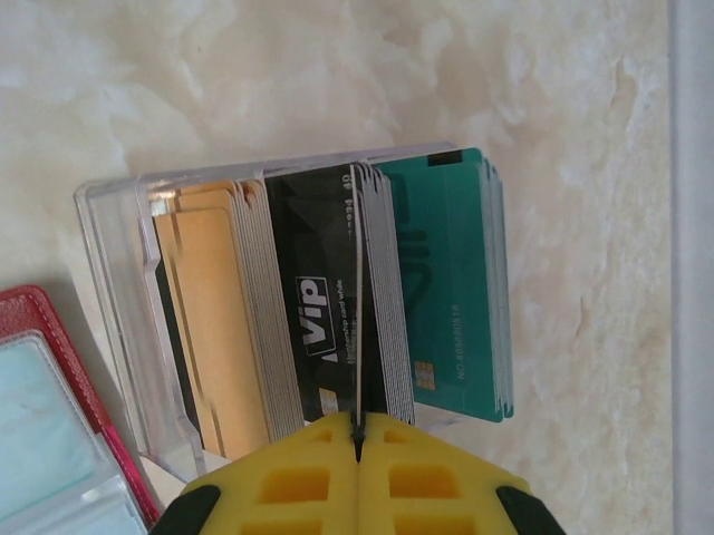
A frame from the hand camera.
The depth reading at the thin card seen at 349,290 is 0.14 metres.
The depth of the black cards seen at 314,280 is 0.15 metres.
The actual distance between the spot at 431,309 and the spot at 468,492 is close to 0.10 metres.
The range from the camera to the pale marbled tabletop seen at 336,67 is 0.19 metres.
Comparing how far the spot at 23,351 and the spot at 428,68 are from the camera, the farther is the spot at 428,68.
